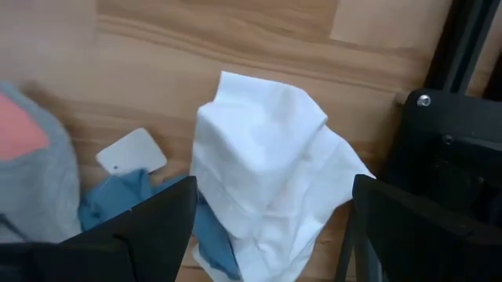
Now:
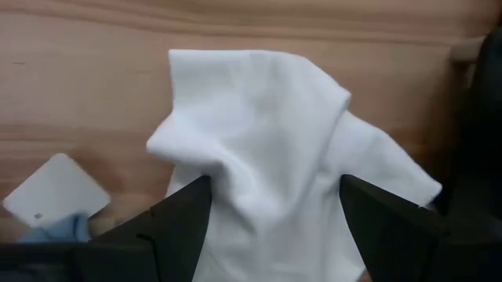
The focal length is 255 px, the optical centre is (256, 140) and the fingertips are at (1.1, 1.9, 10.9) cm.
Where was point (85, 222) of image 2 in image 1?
[146, 175]
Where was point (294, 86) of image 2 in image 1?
[294, 107]
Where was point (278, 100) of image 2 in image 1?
[284, 113]
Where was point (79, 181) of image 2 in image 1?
[151, 147]
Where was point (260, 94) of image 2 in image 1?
[274, 107]
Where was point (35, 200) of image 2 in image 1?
[118, 156]
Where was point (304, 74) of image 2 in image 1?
[302, 100]
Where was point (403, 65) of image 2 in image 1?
[364, 100]
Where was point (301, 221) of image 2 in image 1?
[288, 185]
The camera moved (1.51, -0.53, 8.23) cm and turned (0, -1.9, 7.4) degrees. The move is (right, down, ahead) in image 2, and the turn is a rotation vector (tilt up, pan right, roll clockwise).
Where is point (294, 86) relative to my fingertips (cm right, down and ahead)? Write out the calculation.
In image 1: (294, 107)
Lens distortion: small
Without the rotation = (294, 107) rotated by (0, 1.9, -7.4) degrees = (298, 102)
Shift in y = 102 − 86 = 16 px
Pixels from centre = 102 − 140 = -38 px
Depth = (focal length × move down − pixels from centre × move ahead) ÷ shift = (255 × (-0.53) − (-38) × 8.23) ÷ 16 = (-135.15 − (-312.74)) ÷ 16 = 177.59 ÷ 16 = 11.1 cm
Right of the camera = (x − centre x) × depth ÷ focal length = (294 − 256) × 11.1 ÷ 255 = 1.7 cm
Down from the camera = (y − centre y) × depth ÷ focal length = (86 − 140) × 11.1 ÷ 255 = -2.4 cm
From the fingertips = (right, down, depth) − fingertips = (1.7, -2.4, 11.1) − (1.1, 1.9, 10.9) = (0.6, -4.3, 0.2) cm
Is that point where the fingertips would close? no
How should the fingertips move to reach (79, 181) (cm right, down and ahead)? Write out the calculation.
In image 1: (151, 147)
Lens distortion: small
Without the rotation = (151, 147) rotated by (0, 1.9, -7.4) degrees = (162, 160)
Shift in x = 162 − 79 = 83 px
Pixels from centre = 162 − 256 = -94 px
Depth = (focal length × move right − pixels from centre × move ahead) ÷ shift = (255 × 1.51 − (-94) × 8.23) ÷ 83 = (385.05 − (-773.62)) ÷ 83 = 1158.67 ÷ 83 = 14.0 cm
Right of the camera = (x − centre x) × depth ÷ focal length = (79 − 256) × 14.0 ÷ 255 = -9.7 cm
Down from the camera = (y − centre y) × depth ÷ focal length = (181 − 140) × 14.0 ÷ 255 = 2.3 cm
From the fingertips = (right, down, depth) − fingertips = (-9.7, 2.3, 14.0) − (1.1, 1.9, 10.9) = (-10.8, 0.4, 3.1) cm
Is that point where the fingertips would close? no
